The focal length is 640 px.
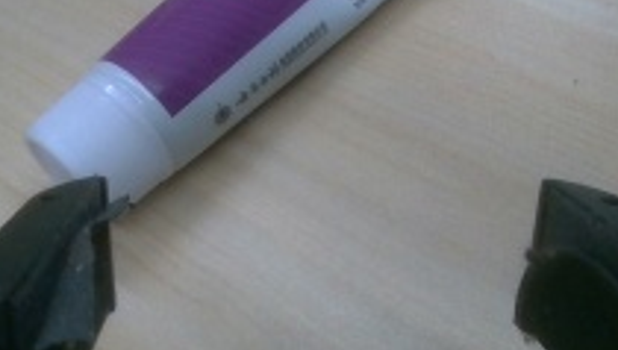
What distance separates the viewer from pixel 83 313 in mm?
81

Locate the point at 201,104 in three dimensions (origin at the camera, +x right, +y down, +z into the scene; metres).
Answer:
(-0.023, -0.015, 0.136)

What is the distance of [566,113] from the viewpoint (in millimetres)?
161

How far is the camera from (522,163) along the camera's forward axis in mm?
153

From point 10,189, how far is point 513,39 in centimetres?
13.4

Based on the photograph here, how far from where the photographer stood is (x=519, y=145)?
15.6 cm

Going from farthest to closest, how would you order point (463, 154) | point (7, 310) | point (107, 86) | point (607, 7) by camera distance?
point (607, 7) > point (463, 154) > point (107, 86) > point (7, 310)

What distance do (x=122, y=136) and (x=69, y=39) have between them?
0.064m

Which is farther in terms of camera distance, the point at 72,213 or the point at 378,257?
the point at 378,257

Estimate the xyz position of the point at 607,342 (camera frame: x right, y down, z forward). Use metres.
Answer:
(0.036, 0.021, 0.081)

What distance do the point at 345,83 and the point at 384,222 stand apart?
40mm

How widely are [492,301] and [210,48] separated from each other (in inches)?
3.15

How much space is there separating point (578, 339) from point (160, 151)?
0.279ft

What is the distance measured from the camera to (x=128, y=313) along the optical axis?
134 millimetres

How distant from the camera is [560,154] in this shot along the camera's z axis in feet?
0.507

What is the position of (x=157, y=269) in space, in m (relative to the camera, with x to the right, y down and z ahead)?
(-0.034, 0.021, 0.139)

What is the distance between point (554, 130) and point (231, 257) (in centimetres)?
8.3

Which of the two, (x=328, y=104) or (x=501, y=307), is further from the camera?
(x=328, y=104)

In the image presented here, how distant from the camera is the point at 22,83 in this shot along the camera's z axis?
0.167 meters

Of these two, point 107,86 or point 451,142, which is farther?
point 451,142

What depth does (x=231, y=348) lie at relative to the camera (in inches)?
5.12

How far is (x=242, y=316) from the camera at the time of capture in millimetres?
134

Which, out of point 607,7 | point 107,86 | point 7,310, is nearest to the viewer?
point 7,310
